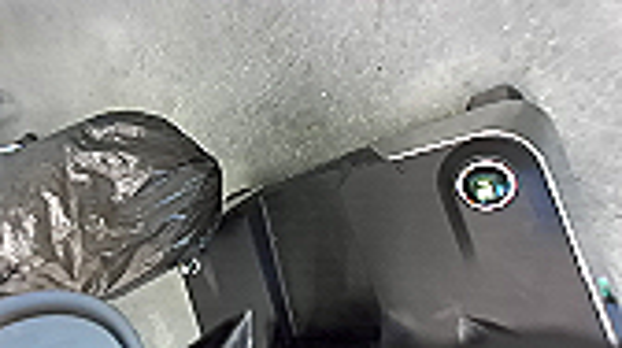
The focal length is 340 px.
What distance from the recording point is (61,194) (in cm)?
42.6

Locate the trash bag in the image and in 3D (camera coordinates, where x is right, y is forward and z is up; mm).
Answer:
[120,194], at (-243, 428, -26)

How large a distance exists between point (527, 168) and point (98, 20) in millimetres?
1198

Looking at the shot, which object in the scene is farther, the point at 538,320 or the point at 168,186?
the point at 168,186

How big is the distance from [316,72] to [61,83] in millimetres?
1065

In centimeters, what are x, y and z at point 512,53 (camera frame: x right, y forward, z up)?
(32.4, 53.5, 19.3)

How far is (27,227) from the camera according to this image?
0.41 metres

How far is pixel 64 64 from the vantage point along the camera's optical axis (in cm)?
117.6

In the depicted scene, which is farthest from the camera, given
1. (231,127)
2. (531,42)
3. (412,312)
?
(231,127)

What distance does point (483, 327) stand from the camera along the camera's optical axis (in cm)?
9.7

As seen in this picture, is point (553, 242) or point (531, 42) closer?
point (553, 242)

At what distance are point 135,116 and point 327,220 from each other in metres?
0.32

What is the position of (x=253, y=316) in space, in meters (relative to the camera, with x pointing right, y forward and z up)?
(-0.099, 0.583, -0.250)

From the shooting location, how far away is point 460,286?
0.38 meters

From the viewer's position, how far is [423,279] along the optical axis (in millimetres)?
402

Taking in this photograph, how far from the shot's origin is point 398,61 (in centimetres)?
62.3

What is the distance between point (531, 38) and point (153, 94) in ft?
3.05

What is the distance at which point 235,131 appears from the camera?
863 mm
